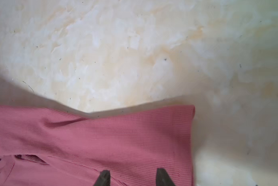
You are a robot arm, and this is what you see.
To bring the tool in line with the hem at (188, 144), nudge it right.
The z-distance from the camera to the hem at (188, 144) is 13.8 cm.
